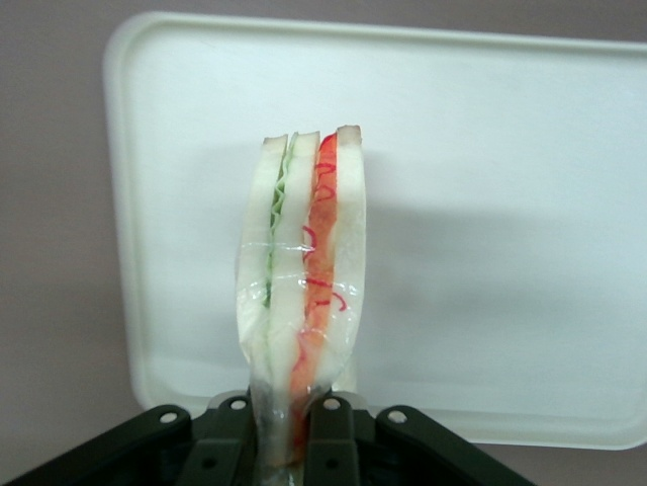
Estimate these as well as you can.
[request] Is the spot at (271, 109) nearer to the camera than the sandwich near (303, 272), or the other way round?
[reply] sandwich near (303, 272)
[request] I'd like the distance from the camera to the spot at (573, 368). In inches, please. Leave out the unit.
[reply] 10.9
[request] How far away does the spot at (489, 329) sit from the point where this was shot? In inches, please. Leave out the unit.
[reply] 10.6
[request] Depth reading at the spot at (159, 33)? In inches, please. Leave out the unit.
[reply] 8.7
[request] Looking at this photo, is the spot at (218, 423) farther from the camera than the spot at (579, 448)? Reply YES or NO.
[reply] NO
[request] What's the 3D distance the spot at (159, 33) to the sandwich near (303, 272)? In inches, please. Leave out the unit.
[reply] 7.1
